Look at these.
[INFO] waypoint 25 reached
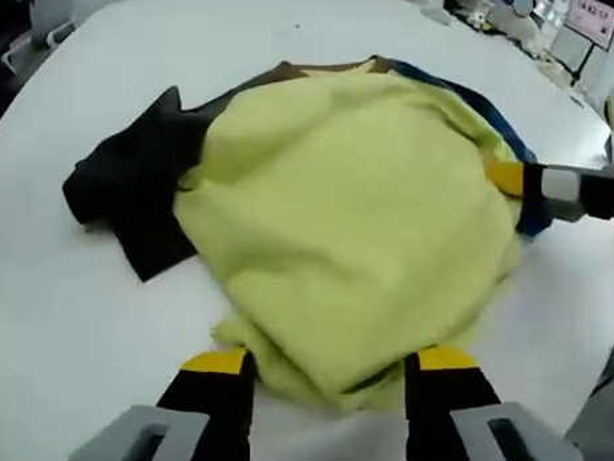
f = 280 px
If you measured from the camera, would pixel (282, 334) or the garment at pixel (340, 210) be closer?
Pixel (282, 334) is closer.
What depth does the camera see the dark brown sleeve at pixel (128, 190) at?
13.0 centimeters or so.
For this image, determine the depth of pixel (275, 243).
It's about 13.7 centimeters away.
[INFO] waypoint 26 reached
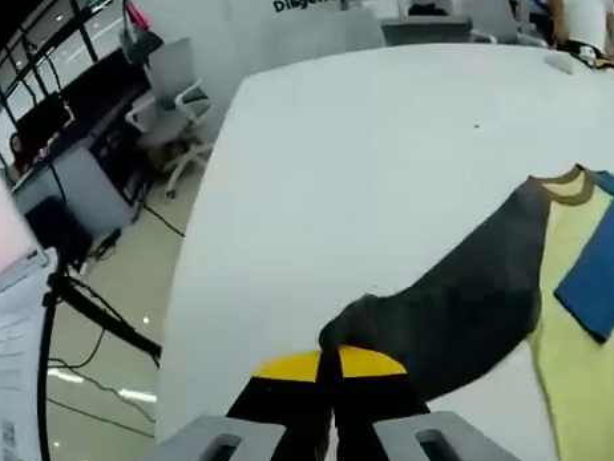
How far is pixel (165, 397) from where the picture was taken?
23.2 centimeters or so.
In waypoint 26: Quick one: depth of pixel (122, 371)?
Looks like 107.0 centimeters.
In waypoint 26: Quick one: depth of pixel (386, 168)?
Roughly 37.5 centimeters.
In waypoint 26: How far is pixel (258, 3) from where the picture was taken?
Roughly 176.3 centimeters.
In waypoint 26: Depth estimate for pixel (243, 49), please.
The camera is 199.8 centimeters from pixel (243, 49).
